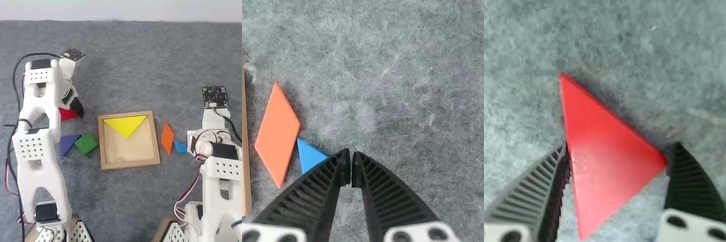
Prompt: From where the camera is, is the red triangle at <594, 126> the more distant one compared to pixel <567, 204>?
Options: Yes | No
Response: No

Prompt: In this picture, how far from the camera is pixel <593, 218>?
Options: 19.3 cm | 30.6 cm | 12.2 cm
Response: 12.2 cm

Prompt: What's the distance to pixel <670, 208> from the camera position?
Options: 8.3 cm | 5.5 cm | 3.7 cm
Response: 8.3 cm

